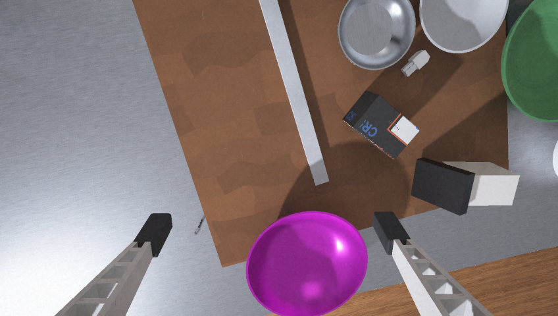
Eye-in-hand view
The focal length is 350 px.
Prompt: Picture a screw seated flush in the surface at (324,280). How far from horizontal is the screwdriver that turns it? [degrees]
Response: About 48°.

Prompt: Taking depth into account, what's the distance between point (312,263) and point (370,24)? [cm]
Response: About 33.6 cm.

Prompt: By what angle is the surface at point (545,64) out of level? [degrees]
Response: About 0°.

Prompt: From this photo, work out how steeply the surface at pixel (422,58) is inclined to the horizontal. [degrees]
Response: About 2°.

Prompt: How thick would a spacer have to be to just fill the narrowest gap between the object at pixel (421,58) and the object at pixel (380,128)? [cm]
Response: About 4.5 cm.

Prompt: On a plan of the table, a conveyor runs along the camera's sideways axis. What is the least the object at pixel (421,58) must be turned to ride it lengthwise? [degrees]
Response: About 43°.

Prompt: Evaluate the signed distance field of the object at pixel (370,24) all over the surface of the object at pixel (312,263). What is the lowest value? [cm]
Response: About 18.1 cm.

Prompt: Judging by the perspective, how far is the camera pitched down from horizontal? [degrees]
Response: About 71°.

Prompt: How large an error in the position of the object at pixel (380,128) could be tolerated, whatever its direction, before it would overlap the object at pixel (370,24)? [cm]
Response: About 2.7 cm.

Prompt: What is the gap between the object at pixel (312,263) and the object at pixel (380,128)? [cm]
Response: About 9.7 cm.

